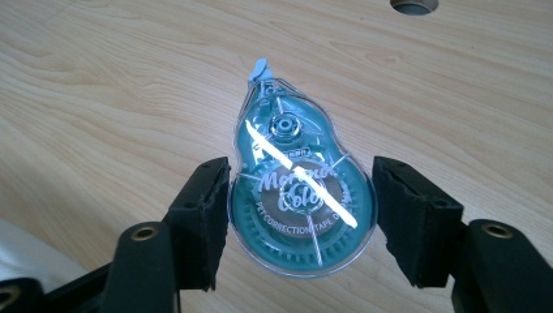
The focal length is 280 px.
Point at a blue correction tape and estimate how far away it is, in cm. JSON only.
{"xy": [301, 198], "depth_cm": 8.0}
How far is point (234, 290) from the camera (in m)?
0.179
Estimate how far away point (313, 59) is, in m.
0.277
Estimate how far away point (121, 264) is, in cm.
5.6
